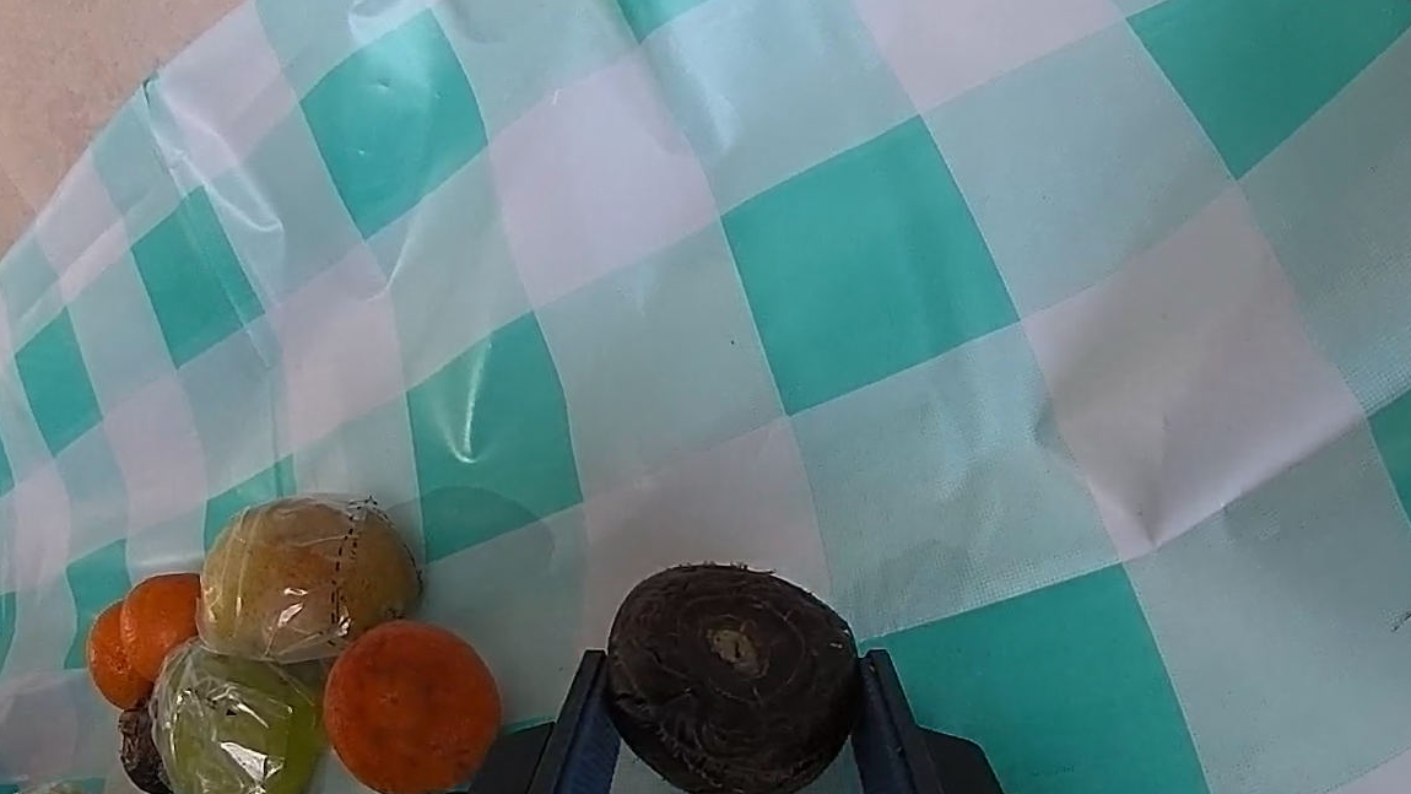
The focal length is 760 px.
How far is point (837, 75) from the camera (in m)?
0.167
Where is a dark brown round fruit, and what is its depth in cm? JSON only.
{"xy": [733, 674], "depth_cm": 11.0}
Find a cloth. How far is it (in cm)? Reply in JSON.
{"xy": [1095, 187], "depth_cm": 14.1}
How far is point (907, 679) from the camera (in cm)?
13.2
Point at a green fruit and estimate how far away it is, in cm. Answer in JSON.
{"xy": [236, 729], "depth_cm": 15.3}
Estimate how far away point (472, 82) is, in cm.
19.6
